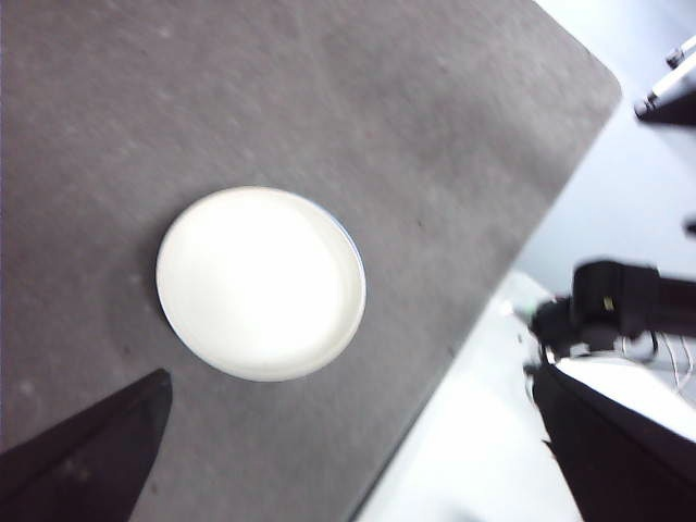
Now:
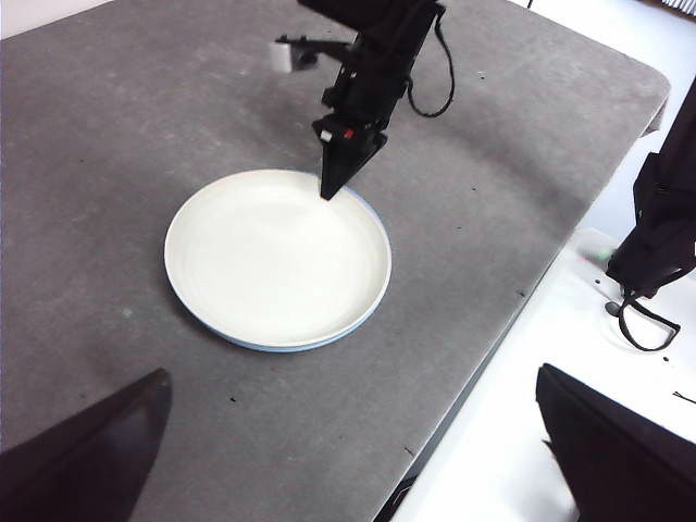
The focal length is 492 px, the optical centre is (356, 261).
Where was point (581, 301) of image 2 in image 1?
[502, 361]
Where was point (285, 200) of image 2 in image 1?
[217, 239]
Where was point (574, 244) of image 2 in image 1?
[504, 292]
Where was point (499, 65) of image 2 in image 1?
[462, 53]
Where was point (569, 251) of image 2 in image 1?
[498, 302]
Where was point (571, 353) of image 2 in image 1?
[485, 418]
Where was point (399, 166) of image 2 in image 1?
[345, 189]
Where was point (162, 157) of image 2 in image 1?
[65, 161]
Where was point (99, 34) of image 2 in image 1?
out of view
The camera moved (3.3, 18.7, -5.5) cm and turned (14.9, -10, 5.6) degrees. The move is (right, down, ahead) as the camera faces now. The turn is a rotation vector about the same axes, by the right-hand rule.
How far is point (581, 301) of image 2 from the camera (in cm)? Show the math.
In image 1: (502, 361)
Lens distortion: small
With the camera's turn undone = (502, 361) rotated by (-14.9, 10, -5.6) degrees = (639, 497)
Shift in y = 497 - 301 = 196 px
Pixels from centre = 497 - 261 = 236 px
Depth = (focal length * move down - pixels from centre * move ahead) / shift = (492 * 18.7 - 236 * (-5.5)) / 196 = (9200.4 - (-1298)) / 196 = 10498.4 / 196 = 53.6 cm
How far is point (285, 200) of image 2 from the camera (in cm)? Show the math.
In image 1: (217, 239)
Lens distortion: small
With the camera's turn undone = (217, 239) rotated by (-14.9, 10, -5.6) degrees = (309, 377)
Shift in y = 377 - 200 = 177 px
Pixels from centre = 377 - 261 = 116 px
Depth = (focal length * move down - pixels from centre * move ahead) / shift = (492 * 18.7 - 116 * (-5.5)) / 177 = (9200.4 - (-638)) / 177 = 9838.4 / 177 = 55.6 cm
